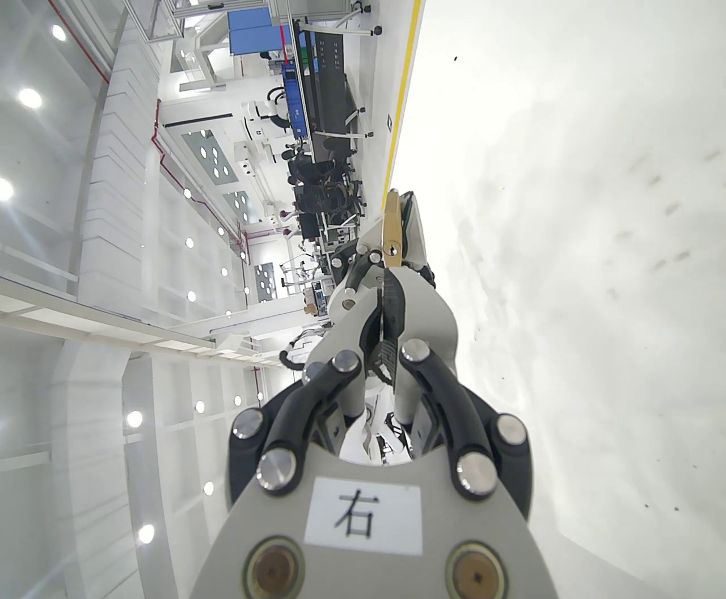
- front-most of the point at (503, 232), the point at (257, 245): The point at (503, 232)
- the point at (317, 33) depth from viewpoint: 205 centimetres
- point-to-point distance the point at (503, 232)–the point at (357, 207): 440 centimetres
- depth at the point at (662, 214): 13 centimetres
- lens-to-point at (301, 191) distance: 430 centimetres
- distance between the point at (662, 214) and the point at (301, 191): 456 centimetres
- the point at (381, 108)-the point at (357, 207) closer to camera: The point at (381, 108)
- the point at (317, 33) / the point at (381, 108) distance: 76 centimetres
